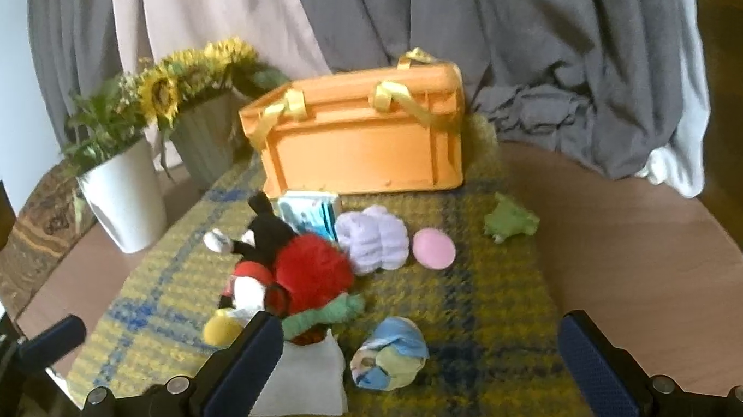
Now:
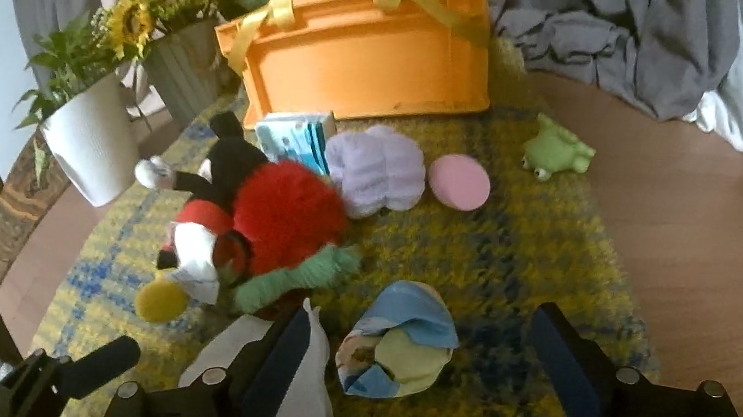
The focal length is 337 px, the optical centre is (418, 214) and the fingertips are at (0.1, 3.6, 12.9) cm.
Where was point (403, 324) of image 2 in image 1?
[393, 341]
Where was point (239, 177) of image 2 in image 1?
[276, 246]
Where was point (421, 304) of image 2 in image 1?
[405, 331]
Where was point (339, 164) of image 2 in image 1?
[347, 237]
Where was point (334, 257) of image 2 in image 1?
[347, 302]
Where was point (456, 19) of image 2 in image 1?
[434, 118]
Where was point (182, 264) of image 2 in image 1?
[240, 306]
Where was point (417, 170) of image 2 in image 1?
[403, 241]
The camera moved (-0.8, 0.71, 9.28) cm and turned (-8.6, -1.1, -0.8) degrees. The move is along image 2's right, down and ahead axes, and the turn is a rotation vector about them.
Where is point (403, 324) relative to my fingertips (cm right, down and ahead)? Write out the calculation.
Same point in image 1: (393, 341)
Lens distortion: too large to triangulate
Estimated depth ≈ 14.5 cm
Right of the camera ≈ -0.7 cm
Down from the camera ≈ 4.9 cm
From the fingertips = (right, down, depth) − fingertips = (-0.7, 4.9, 14.5) − (0.1, 3.6, 12.9) = (-0.8, 1.3, 1.6) cm
Between the fingers? maybe
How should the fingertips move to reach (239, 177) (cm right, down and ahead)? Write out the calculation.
Same point in image 1: (276, 246)
Lens distortion: too large to triangulate
Estimated depth ≈ 18.9 cm
Right of the camera ≈ -11.3 cm
Down from the camera ≈ -2.3 cm
From the fingertips = (right, down, depth) − fingertips = (-11.3, -2.3, 18.9) − (0.1, 3.6, 12.9) = (-11.4, -5.9, 6.0) cm
Between the fingers? no
